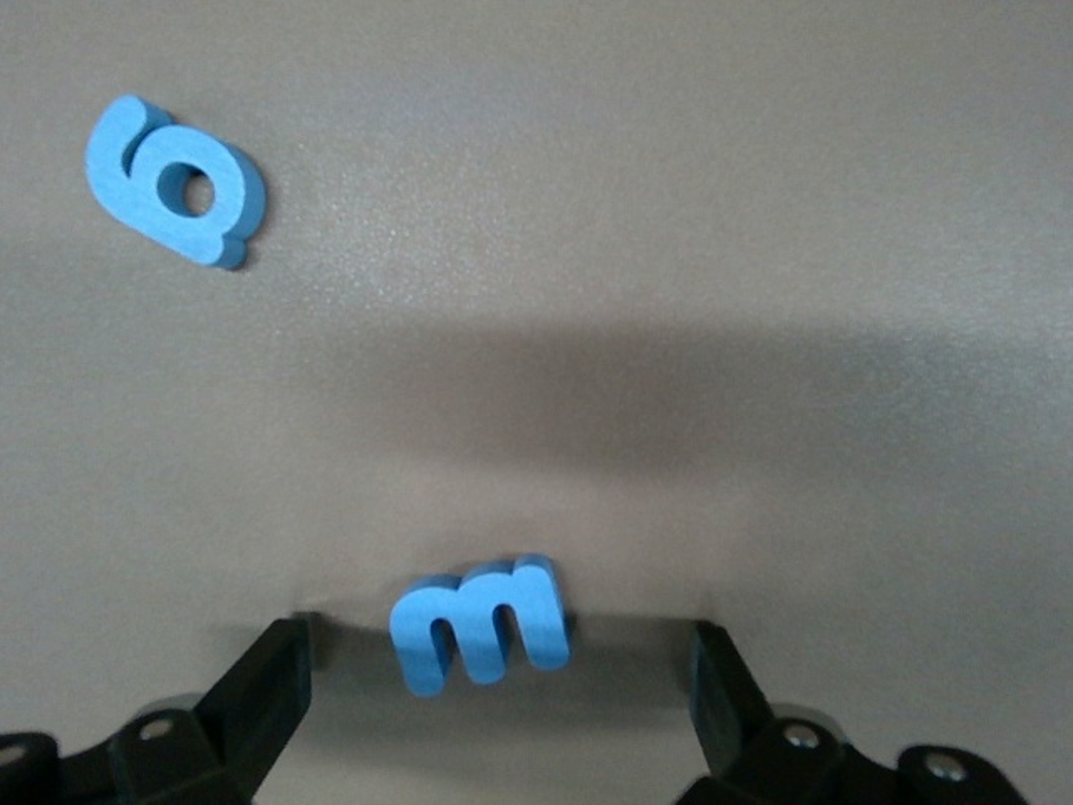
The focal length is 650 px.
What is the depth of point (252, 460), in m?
0.14
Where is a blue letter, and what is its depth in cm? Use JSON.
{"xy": [483, 623], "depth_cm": 13.8}
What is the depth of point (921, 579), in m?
0.14
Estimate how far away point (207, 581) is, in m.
0.14
